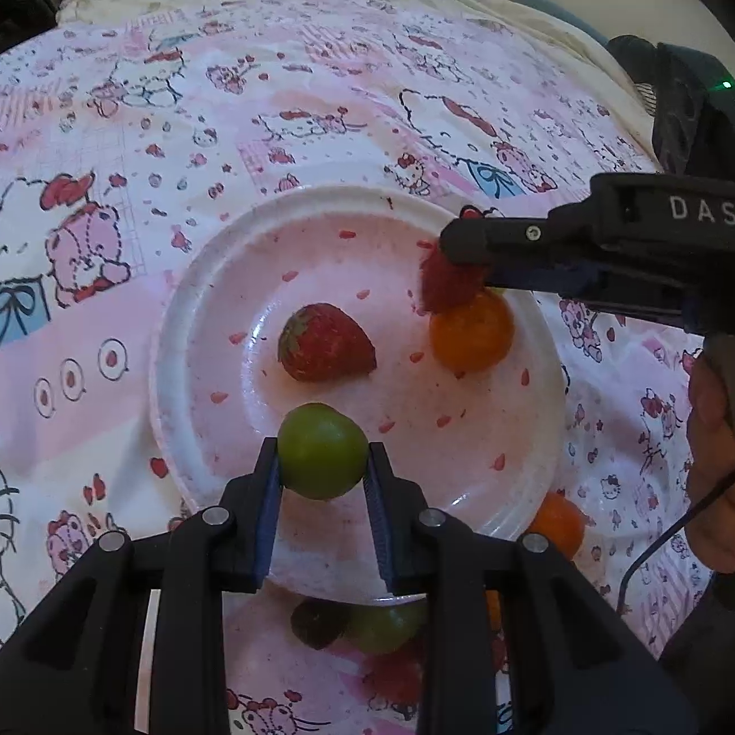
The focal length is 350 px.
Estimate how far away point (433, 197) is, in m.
0.188
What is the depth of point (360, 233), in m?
0.180
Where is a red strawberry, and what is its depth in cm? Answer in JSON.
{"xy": [320, 343], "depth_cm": 13.7}
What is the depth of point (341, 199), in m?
0.172
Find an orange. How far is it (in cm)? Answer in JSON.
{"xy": [471, 338], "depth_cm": 15.1}
